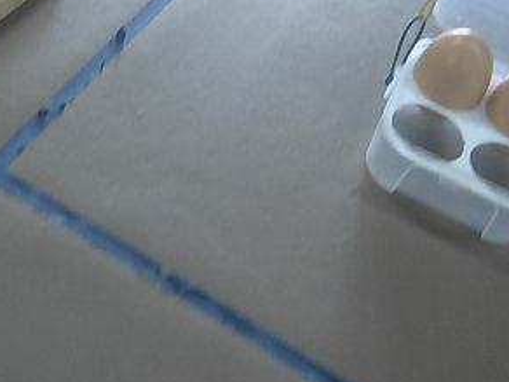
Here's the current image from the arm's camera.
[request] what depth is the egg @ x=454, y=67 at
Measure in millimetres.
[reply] 432
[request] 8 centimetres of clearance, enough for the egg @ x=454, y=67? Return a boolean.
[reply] True
